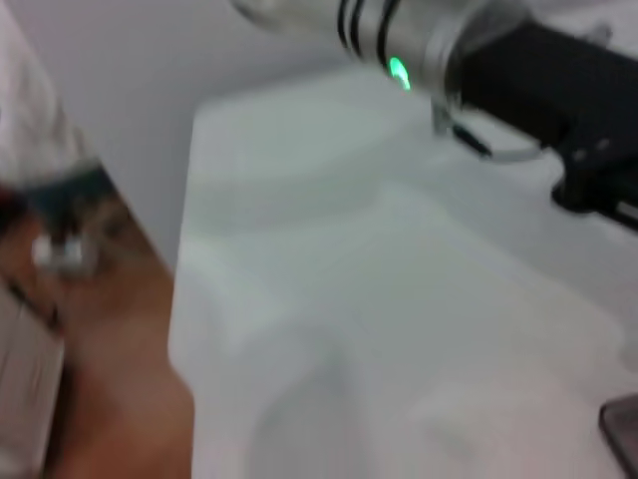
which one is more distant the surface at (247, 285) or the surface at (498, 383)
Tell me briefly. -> Probably the surface at (247, 285).
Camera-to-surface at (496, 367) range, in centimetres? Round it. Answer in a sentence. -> It's about 36 centimetres away.
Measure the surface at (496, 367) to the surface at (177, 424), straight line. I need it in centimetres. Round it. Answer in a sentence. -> I'd say 75 centimetres.
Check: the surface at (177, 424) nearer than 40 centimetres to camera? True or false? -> False.
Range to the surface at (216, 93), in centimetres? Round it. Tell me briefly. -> Looks like 68 centimetres.
